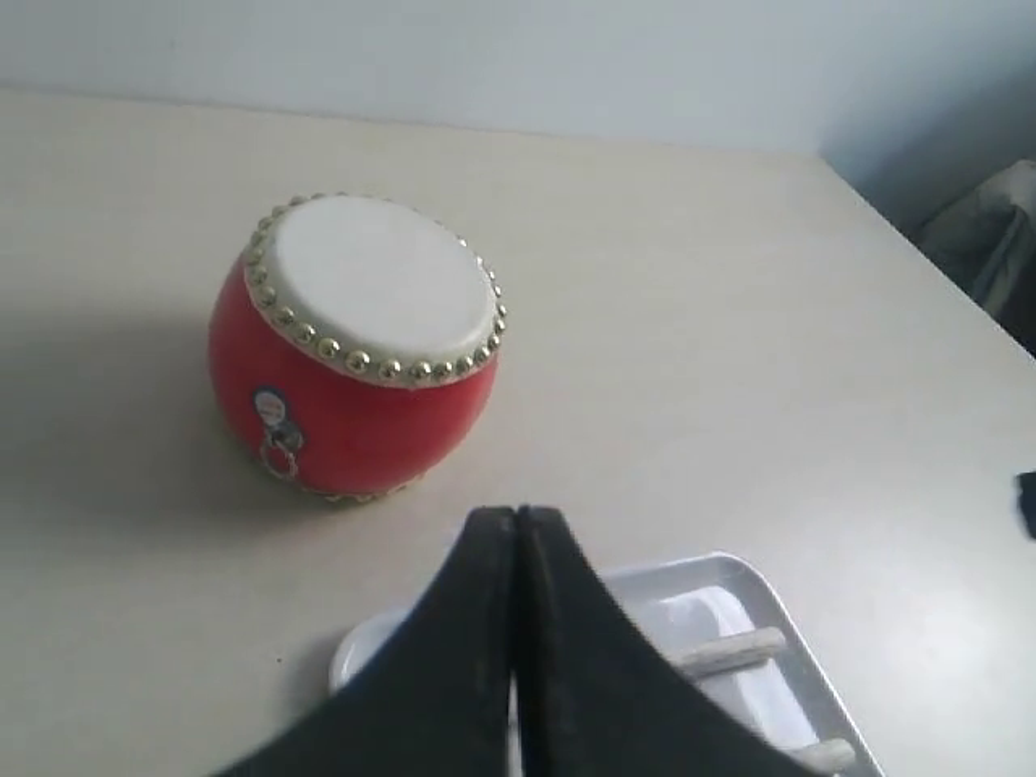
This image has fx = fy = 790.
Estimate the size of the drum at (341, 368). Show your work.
Real size ≈ 14.7 cm
Endpoints: (286, 479), (419, 214)
Size in pixels = √((419 − 286)² + (479 − 214)²) = 297 px
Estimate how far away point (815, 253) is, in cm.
82.9
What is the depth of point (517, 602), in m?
0.096
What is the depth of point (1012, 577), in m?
0.573
